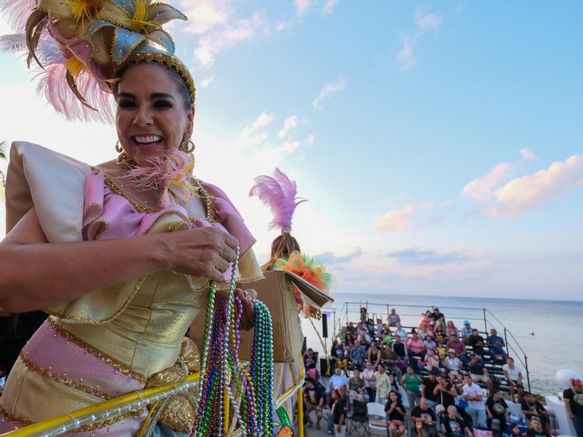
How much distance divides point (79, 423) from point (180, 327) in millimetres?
570

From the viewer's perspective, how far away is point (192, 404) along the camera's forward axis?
164cm

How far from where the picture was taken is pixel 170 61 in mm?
1543

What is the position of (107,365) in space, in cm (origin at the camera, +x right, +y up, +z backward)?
(-64, -51, -127)

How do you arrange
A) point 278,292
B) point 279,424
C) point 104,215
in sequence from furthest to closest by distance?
1. point 278,292
2. point 279,424
3. point 104,215

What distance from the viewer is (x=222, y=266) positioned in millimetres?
1228

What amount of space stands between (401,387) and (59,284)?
1470 centimetres

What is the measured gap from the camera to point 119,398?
3.76 ft

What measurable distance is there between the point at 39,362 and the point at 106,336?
0.24 m

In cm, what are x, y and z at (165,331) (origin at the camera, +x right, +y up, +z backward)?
(-49, -43, -145)

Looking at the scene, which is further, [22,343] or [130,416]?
[22,343]

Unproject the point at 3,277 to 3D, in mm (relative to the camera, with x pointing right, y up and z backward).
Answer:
(-763, -160, -918)

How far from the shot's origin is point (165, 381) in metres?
1.49

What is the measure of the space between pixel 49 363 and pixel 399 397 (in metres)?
11.7

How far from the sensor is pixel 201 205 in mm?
1740

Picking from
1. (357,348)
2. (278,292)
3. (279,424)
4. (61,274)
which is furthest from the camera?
(357,348)

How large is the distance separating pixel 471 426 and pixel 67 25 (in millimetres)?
12084

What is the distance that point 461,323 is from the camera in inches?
2452

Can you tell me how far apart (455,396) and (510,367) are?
3.25 metres

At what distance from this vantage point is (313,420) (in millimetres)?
11627

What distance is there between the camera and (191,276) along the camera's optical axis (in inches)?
48.2

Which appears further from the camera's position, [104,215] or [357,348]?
[357,348]
